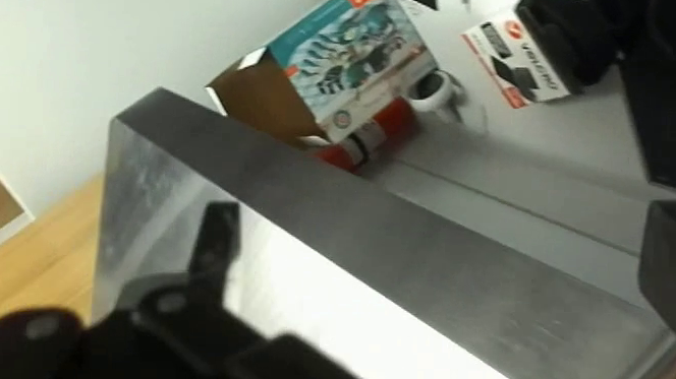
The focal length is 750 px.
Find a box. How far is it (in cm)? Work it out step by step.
Location: (307, 88)
Endpoints: (302, 18), (371, 116)
Size in the image = √((371 − 302)² + (116 − 18)²) = 120 px
Real size ≈ 26.7 cm
Distance = focal length × real size ÷ size in the image = 750 × 26.7 ÷ 120 = 166.9 cm
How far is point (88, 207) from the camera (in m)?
1.483
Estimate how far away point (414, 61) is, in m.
1.666
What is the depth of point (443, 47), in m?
1.561
